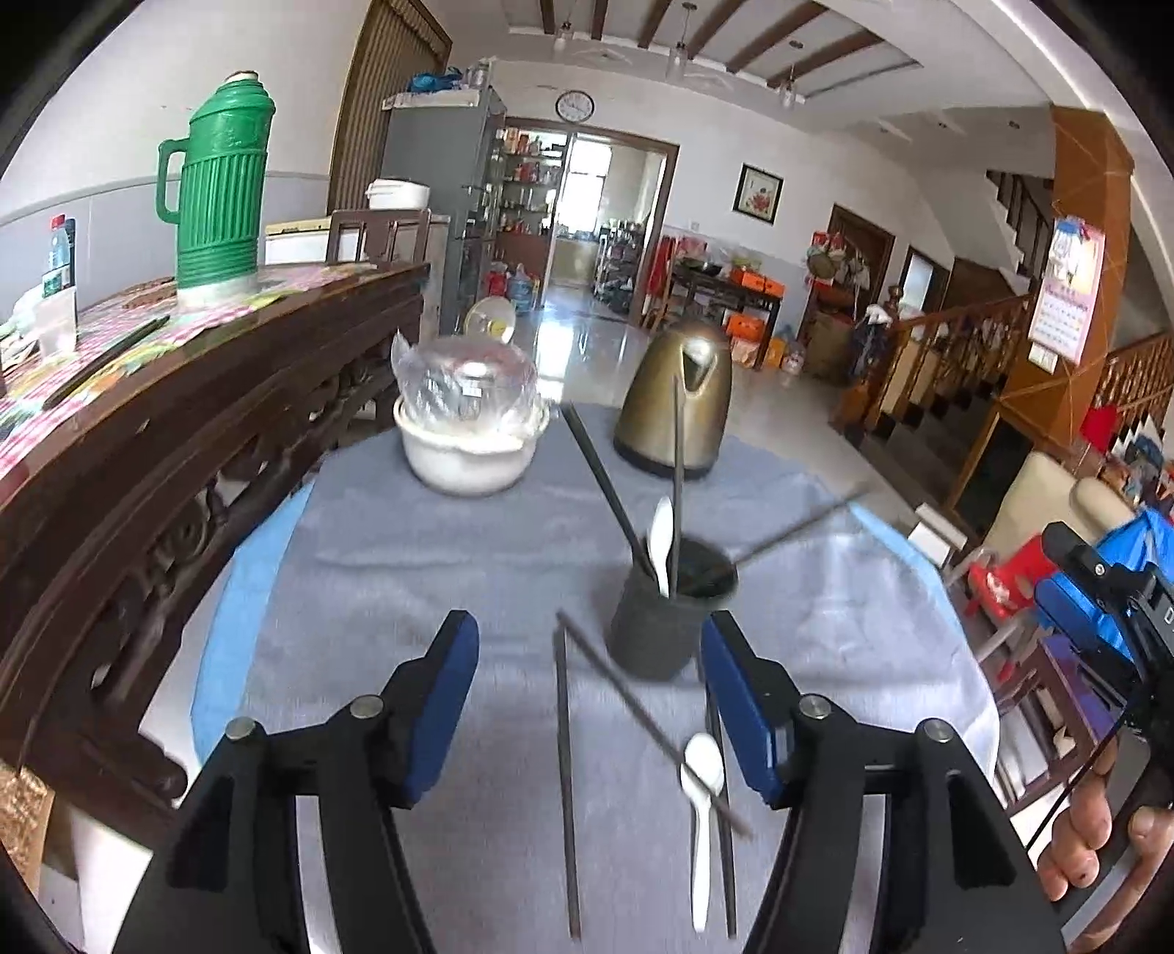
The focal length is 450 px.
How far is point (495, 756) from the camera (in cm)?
26.0
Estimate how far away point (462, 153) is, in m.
1.98
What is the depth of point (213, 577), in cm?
30.8
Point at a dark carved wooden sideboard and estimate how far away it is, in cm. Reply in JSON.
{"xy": [287, 362], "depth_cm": 39.1}
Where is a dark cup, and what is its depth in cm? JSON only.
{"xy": [654, 634], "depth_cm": 30.5}
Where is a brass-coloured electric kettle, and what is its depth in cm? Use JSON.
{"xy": [690, 349], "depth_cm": 52.7}
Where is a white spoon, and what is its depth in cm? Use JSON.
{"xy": [703, 753], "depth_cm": 27.7}
